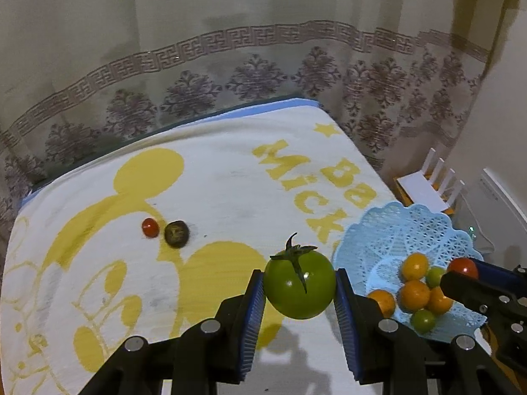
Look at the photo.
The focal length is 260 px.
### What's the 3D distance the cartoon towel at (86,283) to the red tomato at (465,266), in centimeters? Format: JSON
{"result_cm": 46.9}

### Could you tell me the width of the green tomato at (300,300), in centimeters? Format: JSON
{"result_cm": 3.3}

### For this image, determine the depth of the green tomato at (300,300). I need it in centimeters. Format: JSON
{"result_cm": 10.5}

